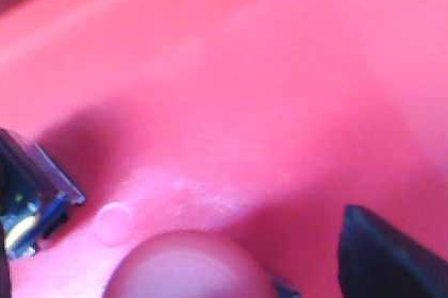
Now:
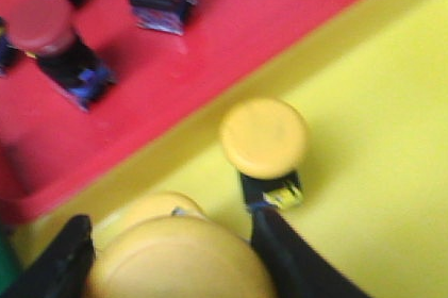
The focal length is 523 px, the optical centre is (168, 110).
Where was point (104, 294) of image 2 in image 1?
moved
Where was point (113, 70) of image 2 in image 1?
out of view
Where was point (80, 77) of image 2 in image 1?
out of view
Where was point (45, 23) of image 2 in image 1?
out of view
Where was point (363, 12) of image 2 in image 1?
out of view
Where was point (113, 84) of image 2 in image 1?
out of view
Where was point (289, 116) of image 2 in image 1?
out of view
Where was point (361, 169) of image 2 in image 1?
out of view
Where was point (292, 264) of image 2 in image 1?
on the gripper
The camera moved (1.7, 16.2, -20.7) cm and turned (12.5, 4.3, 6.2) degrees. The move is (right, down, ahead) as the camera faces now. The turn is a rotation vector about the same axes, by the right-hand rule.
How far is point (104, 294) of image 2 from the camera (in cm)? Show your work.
Same point in image 1: it moved, so can't triangulate
Depth ≈ 9.1 cm
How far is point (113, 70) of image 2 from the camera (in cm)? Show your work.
Same point in image 1: out of view, so can't triangulate
Depth ≈ 34.9 cm
